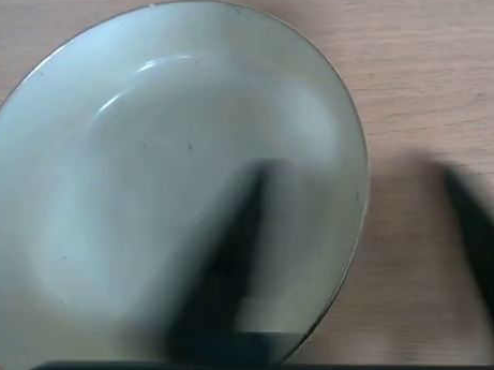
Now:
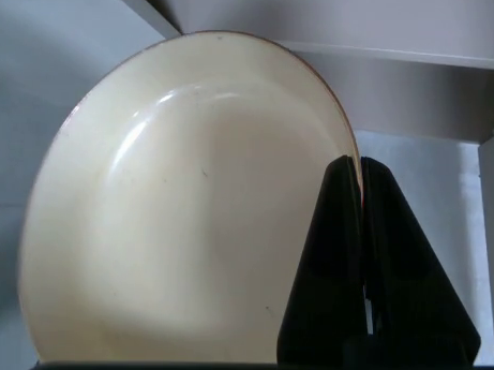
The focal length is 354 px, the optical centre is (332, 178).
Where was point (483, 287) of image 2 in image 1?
out of view
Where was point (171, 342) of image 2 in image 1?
out of view
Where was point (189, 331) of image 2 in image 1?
out of view
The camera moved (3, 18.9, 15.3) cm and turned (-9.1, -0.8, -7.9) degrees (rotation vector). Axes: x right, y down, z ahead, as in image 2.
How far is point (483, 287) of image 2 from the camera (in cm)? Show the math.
Match in image 1: out of view, so can't triangulate
Depth by eye ≈ 68.0 cm
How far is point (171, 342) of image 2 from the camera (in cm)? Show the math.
Match in image 1: out of view, so can't triangulate
Depth by eye ≈ 15.8 cm
